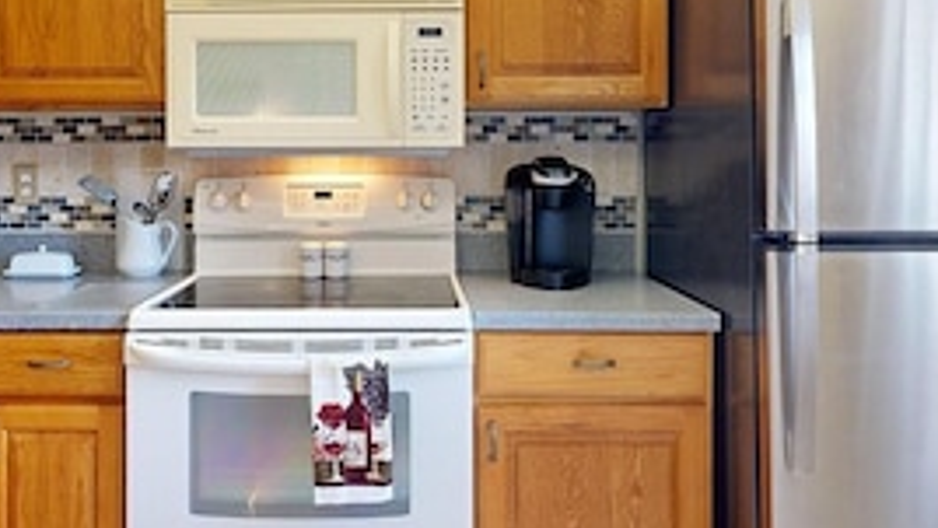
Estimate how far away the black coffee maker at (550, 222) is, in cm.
252.3
